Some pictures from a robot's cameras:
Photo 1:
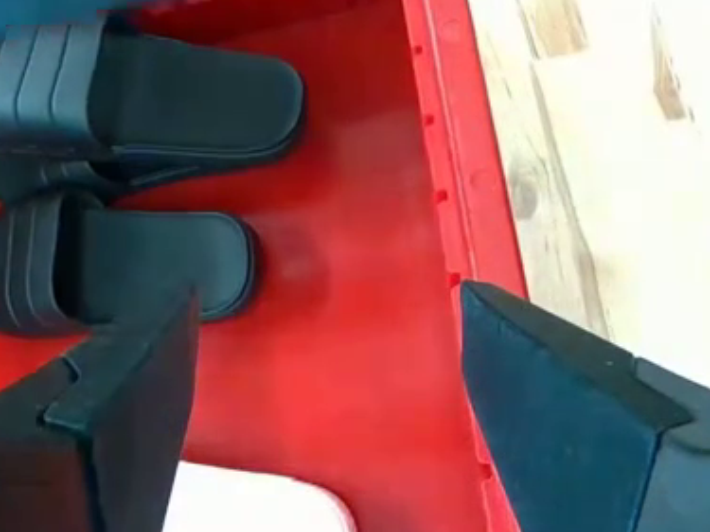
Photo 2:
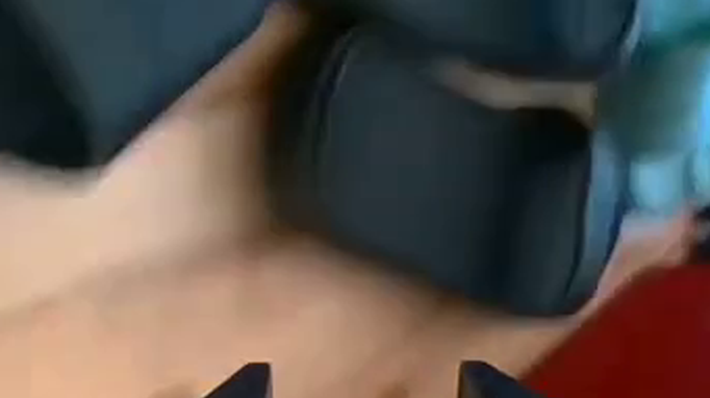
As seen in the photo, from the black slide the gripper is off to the left.
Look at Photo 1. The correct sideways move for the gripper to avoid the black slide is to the right.
